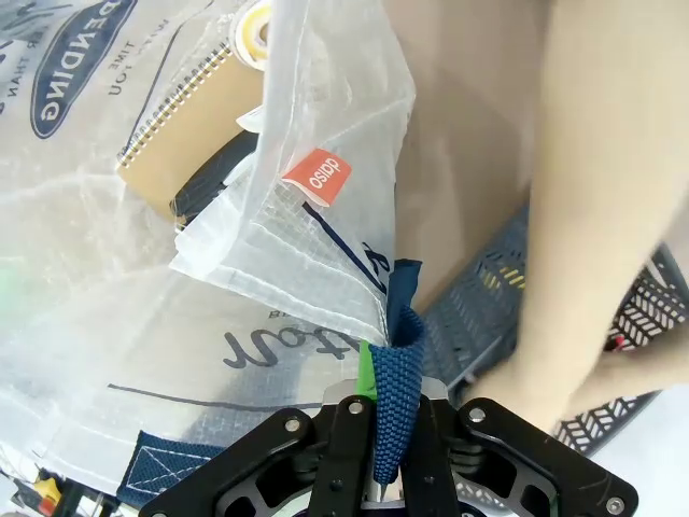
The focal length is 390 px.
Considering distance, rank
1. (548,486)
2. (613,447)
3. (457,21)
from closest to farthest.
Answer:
(548,486) < (457,21) < (613,447)

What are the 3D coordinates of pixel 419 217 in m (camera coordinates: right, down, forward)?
(0.075, -0.049, 0.359)

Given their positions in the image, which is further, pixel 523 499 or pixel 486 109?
pixel 486 109

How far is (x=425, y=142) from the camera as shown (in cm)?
33.6

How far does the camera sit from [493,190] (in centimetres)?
34.5

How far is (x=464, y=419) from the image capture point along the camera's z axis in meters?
0.095

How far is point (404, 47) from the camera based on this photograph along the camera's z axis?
0.309 metres

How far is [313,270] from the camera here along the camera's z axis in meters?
0.116

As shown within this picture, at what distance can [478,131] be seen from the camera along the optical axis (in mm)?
329

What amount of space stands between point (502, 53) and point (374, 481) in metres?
0.360

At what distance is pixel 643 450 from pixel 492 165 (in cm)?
53.0

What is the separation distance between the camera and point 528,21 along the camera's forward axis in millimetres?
286

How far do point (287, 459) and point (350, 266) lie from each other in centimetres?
5.9

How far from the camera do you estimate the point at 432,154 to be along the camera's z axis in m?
0.339

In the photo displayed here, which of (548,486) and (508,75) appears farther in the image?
(508,75)

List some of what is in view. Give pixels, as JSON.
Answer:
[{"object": "tape roll", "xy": [256, 27]}]

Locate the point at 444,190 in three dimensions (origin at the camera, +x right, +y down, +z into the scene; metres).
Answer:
(0.098, -0.074, 0.349)

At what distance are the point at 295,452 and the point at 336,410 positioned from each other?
0.057 feet
